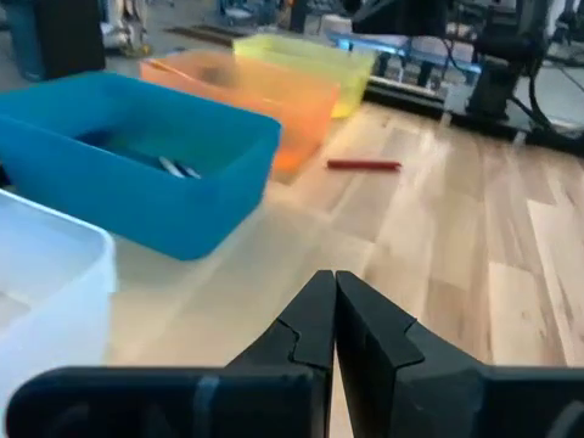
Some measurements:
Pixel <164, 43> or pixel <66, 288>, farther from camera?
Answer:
pixel <164, 43>
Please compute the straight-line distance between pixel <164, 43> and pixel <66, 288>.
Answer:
about 463.4 cm
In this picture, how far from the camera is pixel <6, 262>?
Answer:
about 21.3 cm
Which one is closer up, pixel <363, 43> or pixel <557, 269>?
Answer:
pixel <557, 269>
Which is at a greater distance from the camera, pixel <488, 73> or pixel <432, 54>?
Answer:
pixel <432, 54>
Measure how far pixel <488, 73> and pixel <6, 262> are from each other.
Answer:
about 60.3 cm
